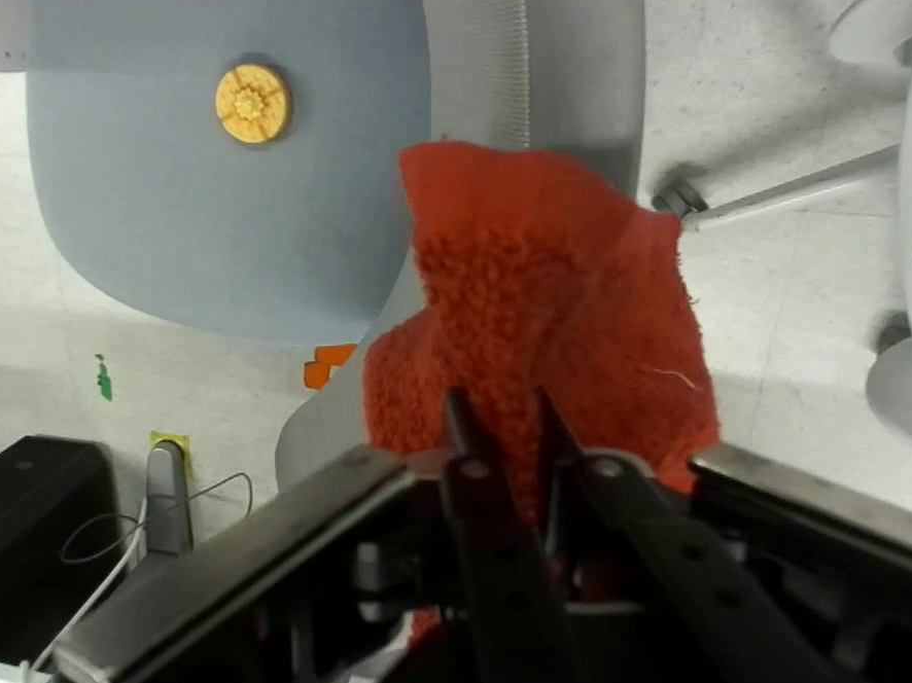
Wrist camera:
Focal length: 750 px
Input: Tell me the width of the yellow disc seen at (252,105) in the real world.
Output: roughly 0.073 m
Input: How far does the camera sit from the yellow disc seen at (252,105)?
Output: roughly 0.712 m
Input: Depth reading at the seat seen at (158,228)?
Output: roughly 0.794 m
